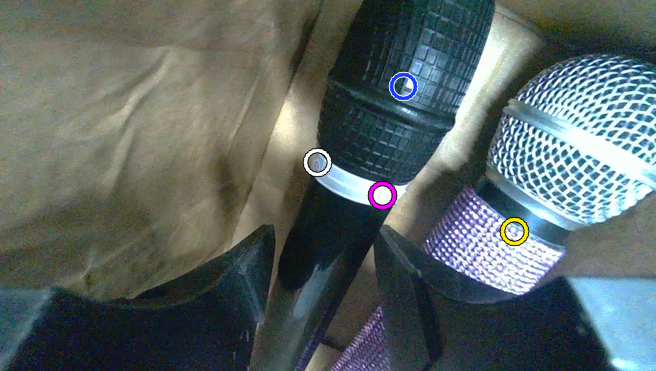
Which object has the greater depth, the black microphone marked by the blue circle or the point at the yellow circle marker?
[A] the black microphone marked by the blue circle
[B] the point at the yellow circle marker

B

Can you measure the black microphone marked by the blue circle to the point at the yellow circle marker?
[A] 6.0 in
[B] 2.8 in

B

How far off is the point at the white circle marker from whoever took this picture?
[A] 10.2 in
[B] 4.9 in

B

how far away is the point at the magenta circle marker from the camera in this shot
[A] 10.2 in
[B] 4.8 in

B

